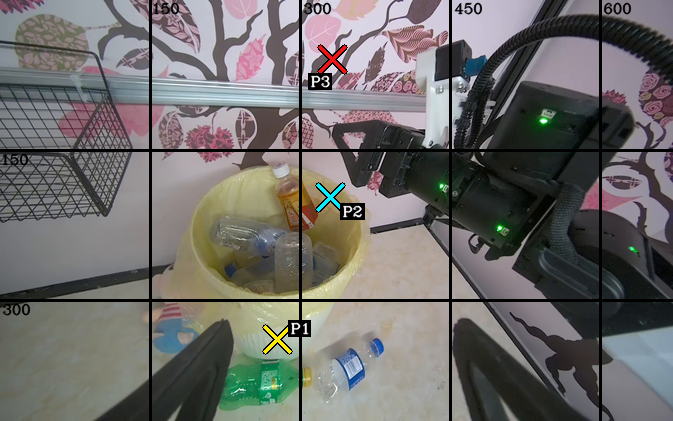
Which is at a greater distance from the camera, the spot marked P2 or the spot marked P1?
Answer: My answer is the spot marked P2.
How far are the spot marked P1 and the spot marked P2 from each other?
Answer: Estimated: 9.9 inches.
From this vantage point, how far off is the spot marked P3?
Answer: Looks like 17.8 inches.
